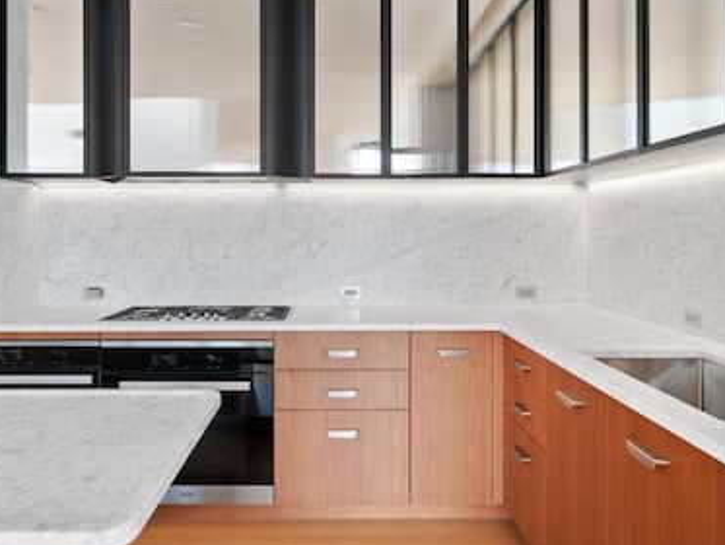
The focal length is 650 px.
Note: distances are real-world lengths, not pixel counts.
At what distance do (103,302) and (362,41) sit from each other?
6.07ft

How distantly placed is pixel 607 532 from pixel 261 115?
2136 millimetres

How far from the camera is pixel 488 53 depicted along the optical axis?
298cm

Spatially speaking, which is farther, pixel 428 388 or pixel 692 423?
pixel 428 388

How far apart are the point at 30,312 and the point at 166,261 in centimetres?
67

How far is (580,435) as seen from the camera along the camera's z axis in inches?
75.4

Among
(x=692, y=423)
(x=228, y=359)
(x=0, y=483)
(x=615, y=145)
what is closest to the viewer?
(x=0, y=483)

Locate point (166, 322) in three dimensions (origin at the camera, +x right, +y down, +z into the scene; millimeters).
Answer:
(-848, 211, 2833)

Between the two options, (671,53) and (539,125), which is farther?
(539,125)

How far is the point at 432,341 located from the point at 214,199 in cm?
136

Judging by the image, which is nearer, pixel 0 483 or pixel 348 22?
pixel 0 483

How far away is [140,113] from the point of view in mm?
2940

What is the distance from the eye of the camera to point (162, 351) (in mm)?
2795

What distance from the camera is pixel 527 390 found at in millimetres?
2449

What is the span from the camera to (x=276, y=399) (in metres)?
2.83

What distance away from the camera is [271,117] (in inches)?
116

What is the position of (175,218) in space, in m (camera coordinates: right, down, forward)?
(-0.97, -0.28, 3.37)

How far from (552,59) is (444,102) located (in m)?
0.51

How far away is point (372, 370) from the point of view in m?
2.84

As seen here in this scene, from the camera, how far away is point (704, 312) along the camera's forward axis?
7.59 ft

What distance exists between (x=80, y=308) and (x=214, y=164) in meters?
1.05

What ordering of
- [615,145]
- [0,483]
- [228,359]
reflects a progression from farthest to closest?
[228,359]
[615,145]
[0,483]

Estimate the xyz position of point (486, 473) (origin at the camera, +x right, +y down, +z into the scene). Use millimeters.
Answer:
(532, 858, 2855)
